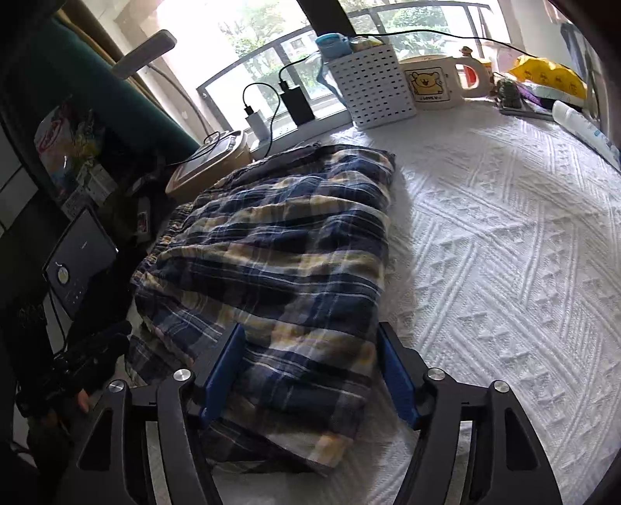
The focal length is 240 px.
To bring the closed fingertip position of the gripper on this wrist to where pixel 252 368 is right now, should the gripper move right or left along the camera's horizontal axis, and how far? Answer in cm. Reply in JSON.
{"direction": "left", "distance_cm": 2.7}

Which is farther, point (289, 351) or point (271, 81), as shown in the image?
point (271, 81)

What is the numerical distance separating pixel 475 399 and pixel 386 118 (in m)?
0.34

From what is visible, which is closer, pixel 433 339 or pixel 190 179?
pixel 433 339

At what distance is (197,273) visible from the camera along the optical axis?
15.4 centimetres

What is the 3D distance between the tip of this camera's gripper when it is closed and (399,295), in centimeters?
5.4

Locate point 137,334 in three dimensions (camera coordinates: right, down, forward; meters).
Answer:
(-0.175, 0.071, 0.193)

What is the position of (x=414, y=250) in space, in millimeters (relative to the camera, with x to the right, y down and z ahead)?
(68, -10, 143)

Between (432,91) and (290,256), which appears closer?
(290,256)

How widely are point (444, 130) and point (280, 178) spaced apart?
201 mm

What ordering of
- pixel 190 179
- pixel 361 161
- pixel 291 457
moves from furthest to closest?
pixel 190 179 → pixel 361 161 → pixel 291 457

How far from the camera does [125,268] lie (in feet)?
1.06

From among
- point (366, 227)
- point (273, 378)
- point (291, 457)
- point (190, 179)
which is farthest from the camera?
point (190, 179)

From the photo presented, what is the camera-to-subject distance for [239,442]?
0.09 m

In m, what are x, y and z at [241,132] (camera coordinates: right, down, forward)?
(-0.116, -0.229, 0.355)

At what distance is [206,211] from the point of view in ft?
0.66

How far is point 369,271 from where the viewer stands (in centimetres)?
11.4

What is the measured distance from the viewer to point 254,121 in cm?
37.5

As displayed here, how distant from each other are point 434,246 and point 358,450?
0.12 m

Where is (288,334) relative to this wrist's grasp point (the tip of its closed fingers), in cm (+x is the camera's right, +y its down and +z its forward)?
(-1.1, -0.4, -1.9)

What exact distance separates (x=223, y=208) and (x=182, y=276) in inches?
2.63

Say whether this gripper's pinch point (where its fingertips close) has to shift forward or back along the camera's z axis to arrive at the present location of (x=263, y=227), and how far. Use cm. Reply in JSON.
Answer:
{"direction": "forward", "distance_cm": 2.6}

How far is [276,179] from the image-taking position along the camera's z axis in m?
0.20

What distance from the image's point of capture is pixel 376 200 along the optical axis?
0.14 m

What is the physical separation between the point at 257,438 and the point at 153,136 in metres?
0.55

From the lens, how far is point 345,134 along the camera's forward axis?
305 millimetres

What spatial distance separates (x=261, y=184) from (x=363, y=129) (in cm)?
19.5
